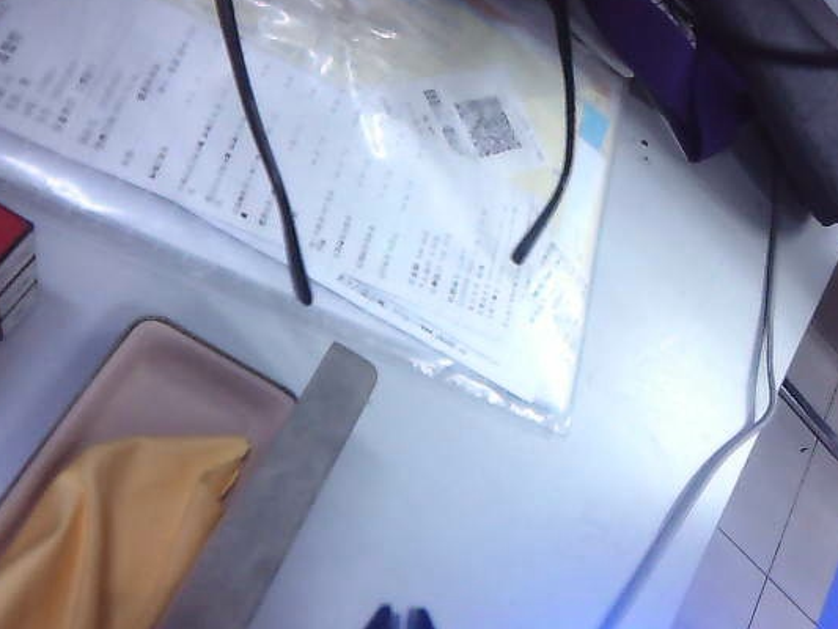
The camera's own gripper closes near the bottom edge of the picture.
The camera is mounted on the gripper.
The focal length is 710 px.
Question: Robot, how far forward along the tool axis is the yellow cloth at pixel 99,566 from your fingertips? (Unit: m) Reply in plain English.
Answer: It's 0.093 metres.

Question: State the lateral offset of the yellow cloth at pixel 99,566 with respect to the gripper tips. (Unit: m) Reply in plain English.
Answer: That's 0.107 metres to the left.

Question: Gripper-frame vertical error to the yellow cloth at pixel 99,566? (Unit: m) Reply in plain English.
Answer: Move the gripper 0.093 metres down.

